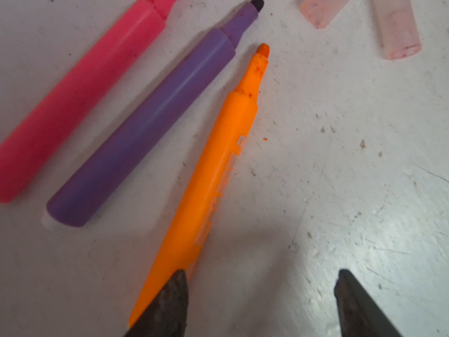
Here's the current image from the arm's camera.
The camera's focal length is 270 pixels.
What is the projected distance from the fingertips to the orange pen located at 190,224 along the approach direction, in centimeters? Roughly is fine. about 2 centimeters
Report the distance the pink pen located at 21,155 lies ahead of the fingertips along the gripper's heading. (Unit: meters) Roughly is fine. about 0.03 meters
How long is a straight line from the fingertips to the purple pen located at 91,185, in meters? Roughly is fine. about 0.07 meters
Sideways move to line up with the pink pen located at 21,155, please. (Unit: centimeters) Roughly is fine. 9 centimeters to the left
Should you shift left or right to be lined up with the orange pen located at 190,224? left
